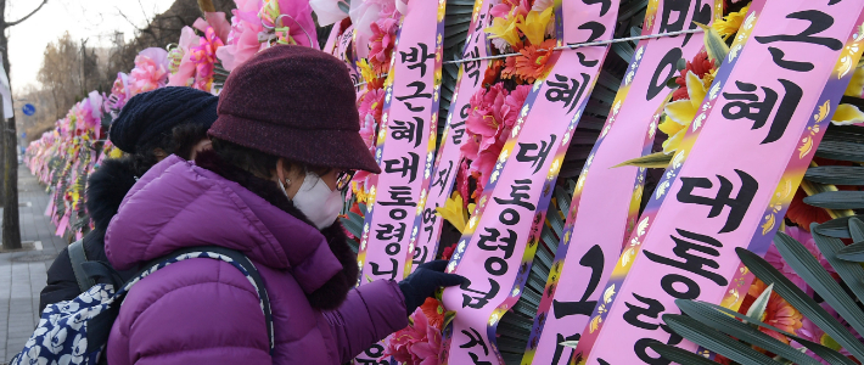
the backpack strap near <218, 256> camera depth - 1.31 meters
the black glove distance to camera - 1.77 meters
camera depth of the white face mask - 1.51 meters
